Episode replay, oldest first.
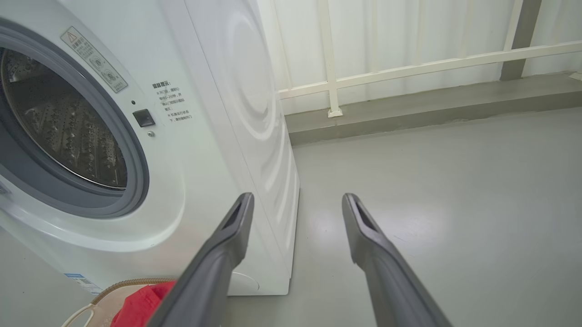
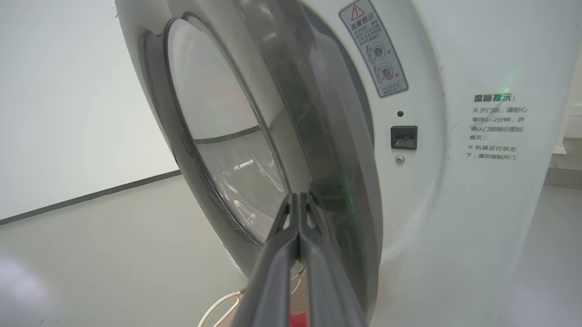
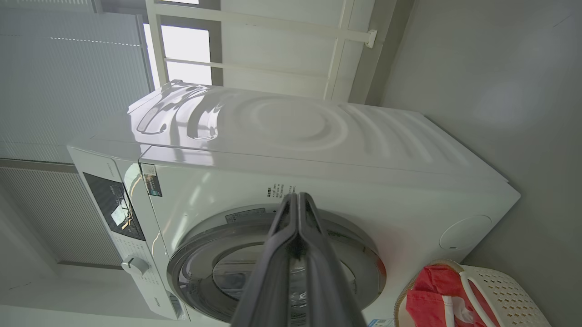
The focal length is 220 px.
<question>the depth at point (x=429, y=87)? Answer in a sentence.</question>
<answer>The photo places point (x=429, y=87) at a depth of 75.7 centimetres.</answer>
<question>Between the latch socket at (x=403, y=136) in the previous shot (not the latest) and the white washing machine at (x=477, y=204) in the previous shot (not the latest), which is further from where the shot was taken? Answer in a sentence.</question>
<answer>Of the white washing machine at (x=477, y=204) in the previous shot (not the latest) and the latch socket at (x=403, y=136) in the previous shot (not the latest), the more distant from the viewpoint is the latch socket.</answer>
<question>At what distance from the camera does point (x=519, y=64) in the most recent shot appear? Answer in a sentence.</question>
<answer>The distance from the camera to point (x=519, y=64) in the most recent shot is 45.0 centimetres.</answer>
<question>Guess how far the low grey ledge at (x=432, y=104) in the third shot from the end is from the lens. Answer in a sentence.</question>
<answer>The depth of the low grey ledge at (x=432, y=104) in the third shot from the end is 108.2 centimetres.</answer>
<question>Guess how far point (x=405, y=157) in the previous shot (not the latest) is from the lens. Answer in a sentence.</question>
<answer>The distance between the lens and point (x=405, y=157) in the previous shot (not the latest) is 21.5 centimetres.</answer>
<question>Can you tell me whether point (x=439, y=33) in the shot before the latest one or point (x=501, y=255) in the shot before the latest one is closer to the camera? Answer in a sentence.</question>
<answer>Of point (x=501, y=255) in the shot before the latest one and point (x=439, y=33) in the shot before the latest one, the one nearer the lens is point (x=439, y=33) in the shot before the latest one.</answer>
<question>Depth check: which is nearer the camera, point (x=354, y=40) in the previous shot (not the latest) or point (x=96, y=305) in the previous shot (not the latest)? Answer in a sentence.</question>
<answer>Looking at point (x=354, y=40) in the previous shot (not the latest) and point (x=96, y=305) in the previous shot (not the latest), what sits nearer the lens is point (x=354, y=40) in the previous shot (not the latest).</answer>
